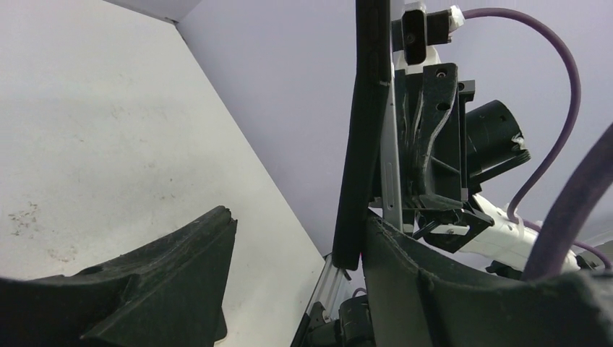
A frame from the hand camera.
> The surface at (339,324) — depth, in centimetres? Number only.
53.5
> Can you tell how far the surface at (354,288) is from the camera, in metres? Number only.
0.866
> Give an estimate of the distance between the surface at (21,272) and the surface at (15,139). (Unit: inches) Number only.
5.7
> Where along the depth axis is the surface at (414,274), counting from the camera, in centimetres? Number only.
7.3
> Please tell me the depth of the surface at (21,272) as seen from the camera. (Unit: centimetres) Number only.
27.5
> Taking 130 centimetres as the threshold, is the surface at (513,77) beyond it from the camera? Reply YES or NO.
NO
